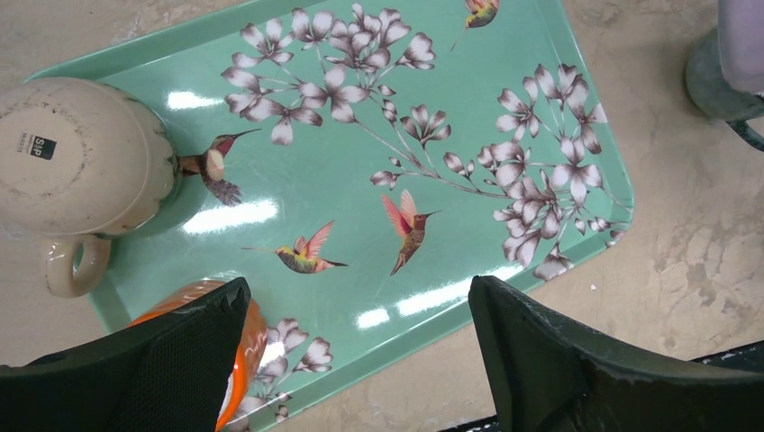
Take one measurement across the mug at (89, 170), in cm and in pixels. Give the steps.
True span ≈ 13.5 cm
Edge pixels: (89, 81), (89, 291)
Apparent span = 291 - 81 = 210 px
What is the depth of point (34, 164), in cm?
20.2
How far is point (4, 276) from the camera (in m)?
0.280
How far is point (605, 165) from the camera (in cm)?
36.6
